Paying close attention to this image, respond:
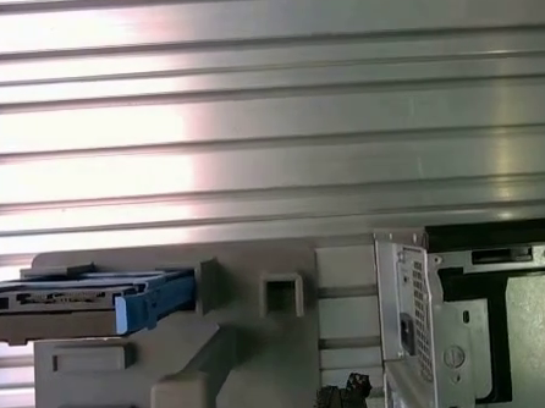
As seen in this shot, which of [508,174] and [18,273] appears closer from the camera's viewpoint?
[508,174]

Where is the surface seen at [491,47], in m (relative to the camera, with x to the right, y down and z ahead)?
(0.173, -0.124, 0.371)

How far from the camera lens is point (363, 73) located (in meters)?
0.377

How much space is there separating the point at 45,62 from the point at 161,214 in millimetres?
152

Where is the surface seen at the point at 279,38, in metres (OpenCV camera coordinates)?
(0.006, -0.130, 0.383)

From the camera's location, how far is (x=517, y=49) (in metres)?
0.369

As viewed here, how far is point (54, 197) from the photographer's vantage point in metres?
0.391

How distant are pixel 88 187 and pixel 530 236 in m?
0.318

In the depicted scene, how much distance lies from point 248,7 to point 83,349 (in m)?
0.290

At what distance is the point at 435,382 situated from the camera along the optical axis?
198 millimetres

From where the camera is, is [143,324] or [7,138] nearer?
[143,324]

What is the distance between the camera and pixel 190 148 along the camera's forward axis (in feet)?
1.260

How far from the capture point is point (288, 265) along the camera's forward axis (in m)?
0.369

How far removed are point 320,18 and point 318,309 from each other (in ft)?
0.745

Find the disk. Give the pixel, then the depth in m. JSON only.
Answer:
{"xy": [66, 302], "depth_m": 0.228}

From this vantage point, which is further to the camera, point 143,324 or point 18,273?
point 18,273

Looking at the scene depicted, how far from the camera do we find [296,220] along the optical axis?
1.231ft

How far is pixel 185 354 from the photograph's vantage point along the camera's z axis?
0.366 metres
